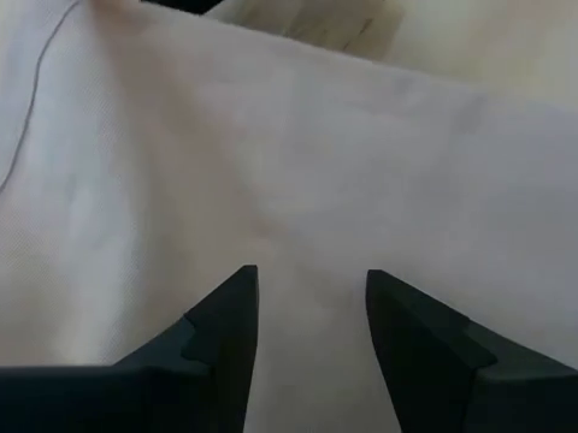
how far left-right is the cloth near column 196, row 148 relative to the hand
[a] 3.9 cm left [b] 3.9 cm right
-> [a] 3.9 cm left
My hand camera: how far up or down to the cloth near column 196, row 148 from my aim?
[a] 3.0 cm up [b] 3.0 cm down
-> [a] 3.0 cm up
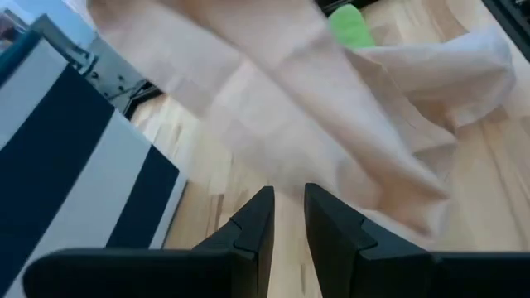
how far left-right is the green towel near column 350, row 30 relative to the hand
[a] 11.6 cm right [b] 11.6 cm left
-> [a] 11.6 cm right
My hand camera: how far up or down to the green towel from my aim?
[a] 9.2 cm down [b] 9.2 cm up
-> [b] 9.2 cm up
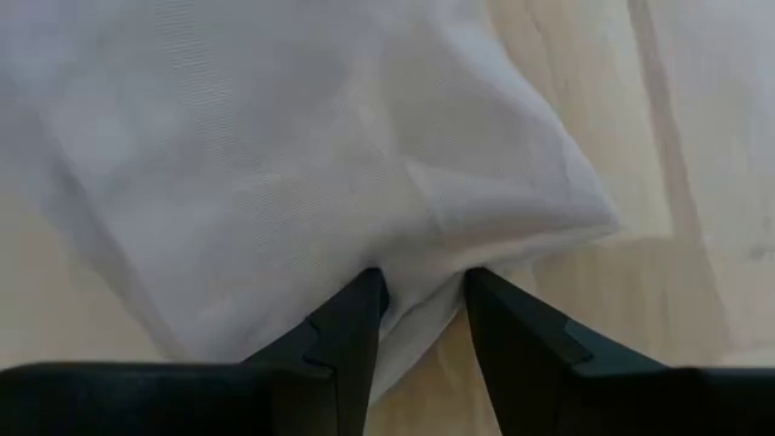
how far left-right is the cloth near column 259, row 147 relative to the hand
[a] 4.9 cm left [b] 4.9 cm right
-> [a] 4.9 cm left
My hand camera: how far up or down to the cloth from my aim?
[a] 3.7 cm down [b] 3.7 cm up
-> [b] 3.7 cm up
